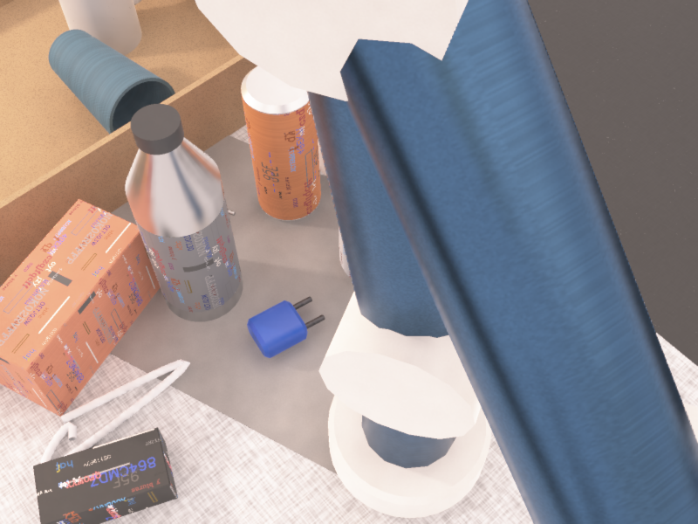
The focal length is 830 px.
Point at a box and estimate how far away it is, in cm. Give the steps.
Position in the image: (71, 305)
Opposite edges: (5, 385), (129, 223)
Span in pixels = √((129 - 5)² + (385 - 223)²) = 204 px
Actual span ≈ 14.5 cm
Depth = focal length × actual span / span in pixels = 830 × 14.5 / 204 = 59.0 cm
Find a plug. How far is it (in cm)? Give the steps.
Position in the image: (280, 327)
Opposite edges: (276, 305), (297, 343)
Span in pixels = √((297 - 276)² + (343 - 305)²) = 43 px
Actual span ≈ 3.3 cm
Depth = focal length × actual span / span in pixels = 830 × 3.3 / 43 = 63.7 cm
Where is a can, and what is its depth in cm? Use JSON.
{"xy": [282, 146], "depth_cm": 61.0}
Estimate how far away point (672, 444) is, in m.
0.265
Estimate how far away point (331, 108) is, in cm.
28.6
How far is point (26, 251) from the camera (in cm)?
65.5
